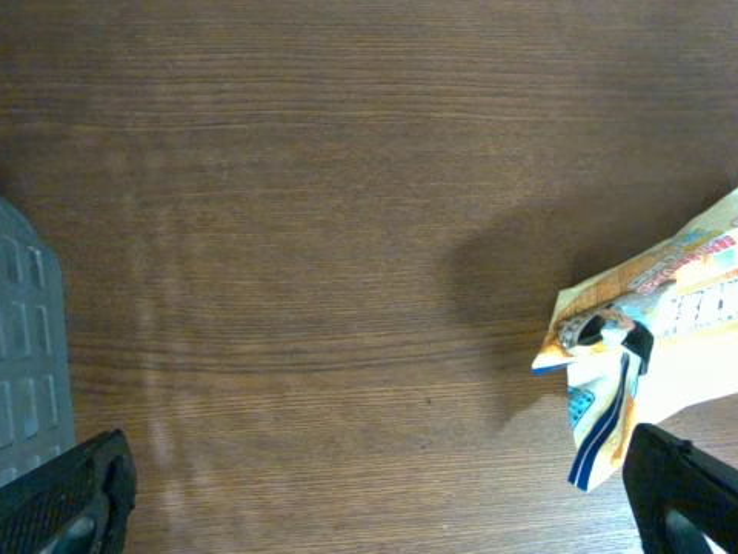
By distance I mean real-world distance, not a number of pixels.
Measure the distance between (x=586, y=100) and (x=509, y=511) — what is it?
288 mm

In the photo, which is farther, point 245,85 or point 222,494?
point 245,85

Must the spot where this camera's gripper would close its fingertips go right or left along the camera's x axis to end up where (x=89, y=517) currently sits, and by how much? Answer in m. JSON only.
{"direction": "left", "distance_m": 0.049}

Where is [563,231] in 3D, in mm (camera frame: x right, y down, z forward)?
(135, -31, 341)

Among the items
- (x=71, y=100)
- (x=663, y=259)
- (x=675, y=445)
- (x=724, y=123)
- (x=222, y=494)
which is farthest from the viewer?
(x=724, y=123)

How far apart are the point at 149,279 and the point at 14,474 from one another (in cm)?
12.8

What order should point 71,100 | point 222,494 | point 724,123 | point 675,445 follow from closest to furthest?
1. point 675,445
2. point 222,494
3. point 71,100
4. point 724,123

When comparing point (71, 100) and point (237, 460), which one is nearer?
point (237, 460)

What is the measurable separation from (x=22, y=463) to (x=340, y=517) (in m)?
0.175

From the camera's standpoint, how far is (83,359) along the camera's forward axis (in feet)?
1.026

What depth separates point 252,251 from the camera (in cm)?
32.7

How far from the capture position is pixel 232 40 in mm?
343

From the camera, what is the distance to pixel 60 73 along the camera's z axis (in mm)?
333

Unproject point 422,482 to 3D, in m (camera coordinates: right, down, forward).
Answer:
(0.034, 0.131, 0.316)

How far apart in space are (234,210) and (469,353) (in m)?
0.180

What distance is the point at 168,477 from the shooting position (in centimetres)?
30.7

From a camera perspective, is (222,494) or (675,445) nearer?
(675,445)

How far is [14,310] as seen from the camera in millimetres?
255

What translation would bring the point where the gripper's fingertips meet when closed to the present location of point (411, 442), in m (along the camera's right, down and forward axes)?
(0.025, 0.072, 0.223)

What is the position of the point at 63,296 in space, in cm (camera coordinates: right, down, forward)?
(-19.1, 1.2, 31.6)

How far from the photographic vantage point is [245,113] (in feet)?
1.106

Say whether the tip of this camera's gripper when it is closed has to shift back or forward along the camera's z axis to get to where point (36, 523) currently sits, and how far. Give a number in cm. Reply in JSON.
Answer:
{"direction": "back", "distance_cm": 2.2}

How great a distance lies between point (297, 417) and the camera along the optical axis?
12.44 inches

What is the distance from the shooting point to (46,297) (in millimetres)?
294

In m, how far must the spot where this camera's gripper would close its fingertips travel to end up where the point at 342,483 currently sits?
0.239

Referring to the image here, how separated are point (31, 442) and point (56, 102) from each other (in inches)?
8.47

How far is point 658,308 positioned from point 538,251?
0.094 metres
